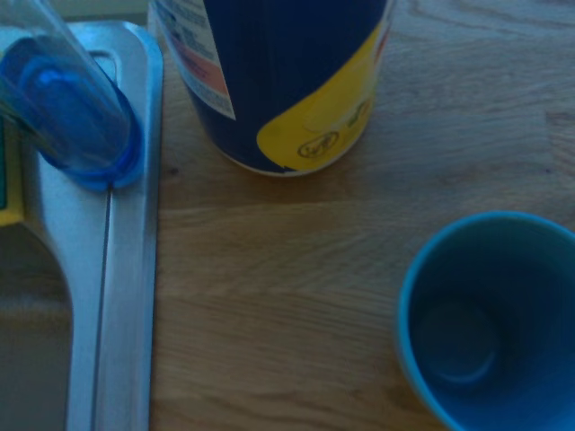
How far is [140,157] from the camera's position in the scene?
0.321m

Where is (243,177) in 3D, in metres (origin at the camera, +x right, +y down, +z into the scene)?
(-0.031, -0.025, 0.325)

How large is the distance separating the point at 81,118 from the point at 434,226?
19.9 cm

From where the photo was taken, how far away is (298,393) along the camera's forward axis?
0.288 m

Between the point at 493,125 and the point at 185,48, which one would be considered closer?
the point at 185,48

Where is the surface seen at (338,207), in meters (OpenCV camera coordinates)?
(0.026, -0.006, 0.319)

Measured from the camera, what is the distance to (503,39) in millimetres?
348

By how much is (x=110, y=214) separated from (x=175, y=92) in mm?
88

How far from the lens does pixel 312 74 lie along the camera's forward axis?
0.221 metres

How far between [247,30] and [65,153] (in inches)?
5.29

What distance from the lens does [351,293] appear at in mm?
304

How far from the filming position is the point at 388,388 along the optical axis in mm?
289

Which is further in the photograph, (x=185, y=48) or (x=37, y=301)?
(x=37, y=301)

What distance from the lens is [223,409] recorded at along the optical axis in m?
0.287

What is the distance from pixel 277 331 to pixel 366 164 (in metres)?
0.113

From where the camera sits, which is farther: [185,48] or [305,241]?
[305,241]

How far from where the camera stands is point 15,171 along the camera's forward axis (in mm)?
317

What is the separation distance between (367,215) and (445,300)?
6.4cm

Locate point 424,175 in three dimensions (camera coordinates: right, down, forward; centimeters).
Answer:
(7.8, -2.6, 32.4)

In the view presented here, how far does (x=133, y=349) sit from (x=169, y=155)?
0.116 metres

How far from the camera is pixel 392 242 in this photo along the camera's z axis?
1.023 ft
